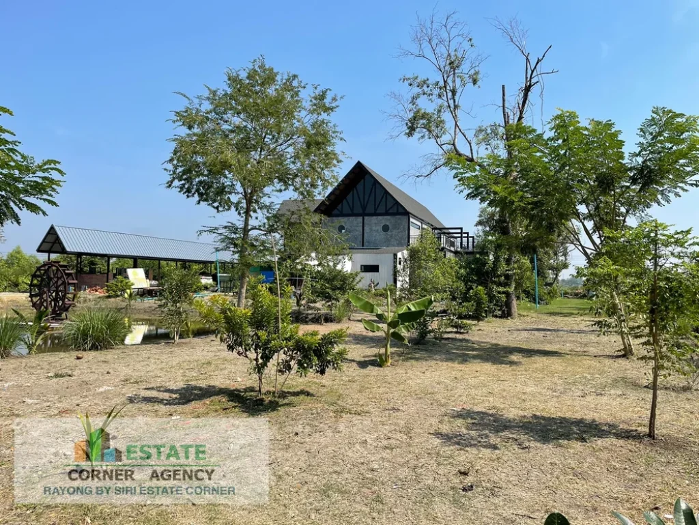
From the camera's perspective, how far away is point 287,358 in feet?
19.1

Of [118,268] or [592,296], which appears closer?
[592,296]

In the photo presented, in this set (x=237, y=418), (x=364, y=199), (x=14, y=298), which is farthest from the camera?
(x=364, y=199)

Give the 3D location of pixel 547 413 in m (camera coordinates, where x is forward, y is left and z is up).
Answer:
(5.52, -2.52, -1.92)

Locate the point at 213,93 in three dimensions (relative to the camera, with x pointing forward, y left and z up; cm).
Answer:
(1550, 485, 600)

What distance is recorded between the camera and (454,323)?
43.4 ft

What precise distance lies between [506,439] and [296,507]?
2.45 meters

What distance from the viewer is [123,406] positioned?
5.48m

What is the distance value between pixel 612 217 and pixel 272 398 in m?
8.77

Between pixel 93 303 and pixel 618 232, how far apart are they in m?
25.8

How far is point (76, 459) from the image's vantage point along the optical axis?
12.5 ft

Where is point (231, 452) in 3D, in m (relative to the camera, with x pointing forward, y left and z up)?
(4.07, 1.11, -1.78)

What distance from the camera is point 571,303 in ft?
104

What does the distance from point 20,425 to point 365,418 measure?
151 inches

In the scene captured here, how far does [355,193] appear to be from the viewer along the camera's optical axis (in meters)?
35.6

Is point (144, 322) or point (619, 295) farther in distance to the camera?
point (144, 322)

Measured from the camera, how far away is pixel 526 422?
203 inches

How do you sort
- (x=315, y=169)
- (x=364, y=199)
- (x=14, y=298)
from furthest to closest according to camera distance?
(x=364, y=199) → (x=14, y=298) → (x=315, y=169)

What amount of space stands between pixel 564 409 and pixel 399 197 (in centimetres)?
3219

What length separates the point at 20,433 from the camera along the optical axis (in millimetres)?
4512

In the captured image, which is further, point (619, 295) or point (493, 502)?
point (619, 295)

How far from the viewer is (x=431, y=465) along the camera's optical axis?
3.91 meters

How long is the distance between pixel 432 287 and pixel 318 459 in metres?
10.4
